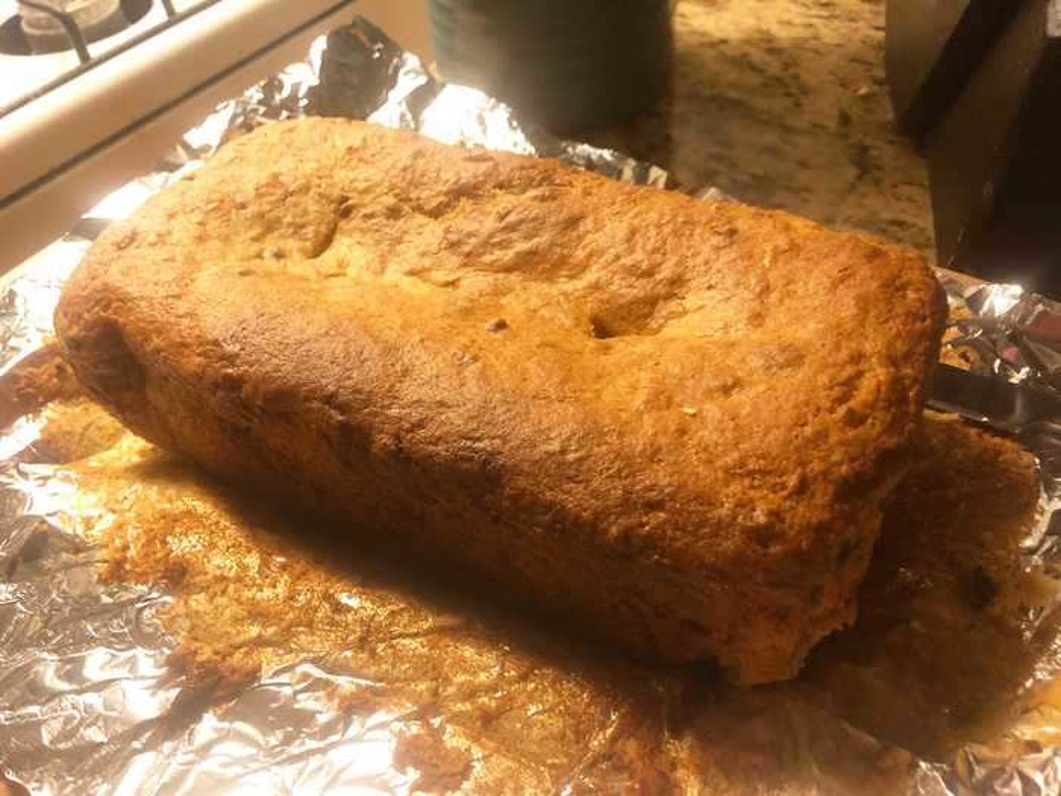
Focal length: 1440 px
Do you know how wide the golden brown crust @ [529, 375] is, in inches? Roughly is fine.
Close to 4 in.

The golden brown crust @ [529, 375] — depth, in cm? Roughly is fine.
Looks like 35 cm.

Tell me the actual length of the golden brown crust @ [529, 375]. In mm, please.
Around 215 mm, longest side.

